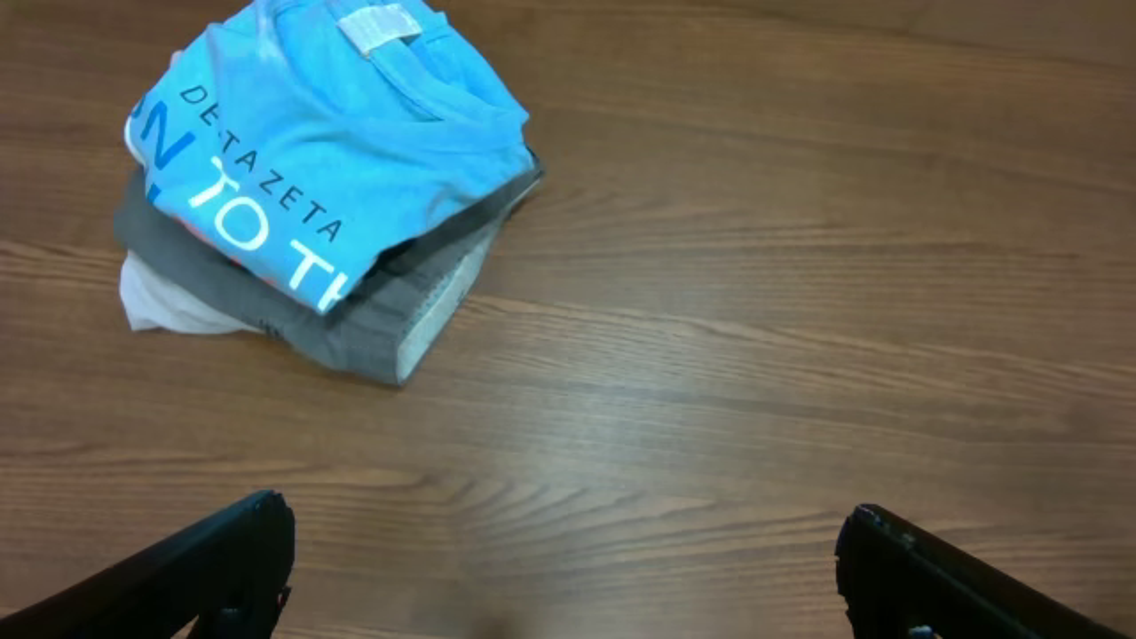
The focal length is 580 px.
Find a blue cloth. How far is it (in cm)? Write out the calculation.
Location: (313, 148)
Endpoints: (186, 225), (459, 35)
Apparent size = √((459 − 186)² + (225 − 35)²) = 333 px
True size ≈ 22.0 cm
Depth = focal length × true size ÷ apparent size = 580 × 22.0 ÷ 333 = 38.3 cm
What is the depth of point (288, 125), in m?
0.353
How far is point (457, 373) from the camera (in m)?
0.510
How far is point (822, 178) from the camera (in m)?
0.604
